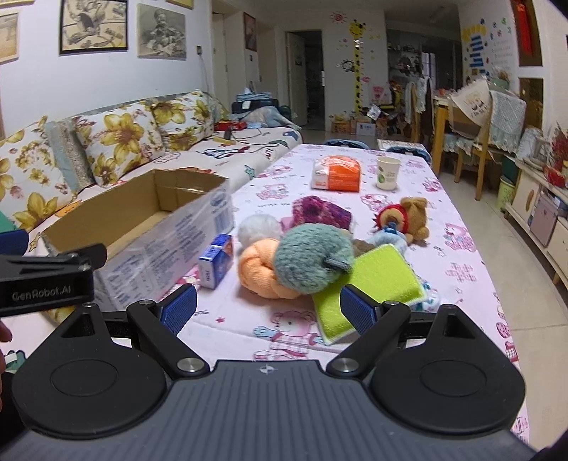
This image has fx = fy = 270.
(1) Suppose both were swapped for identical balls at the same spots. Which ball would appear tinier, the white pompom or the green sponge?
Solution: The white pompom.
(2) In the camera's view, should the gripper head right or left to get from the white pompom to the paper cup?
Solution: Right.
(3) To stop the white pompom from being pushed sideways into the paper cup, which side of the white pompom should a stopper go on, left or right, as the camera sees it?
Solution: Right.
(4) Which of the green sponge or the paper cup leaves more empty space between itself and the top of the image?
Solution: The green sponge.
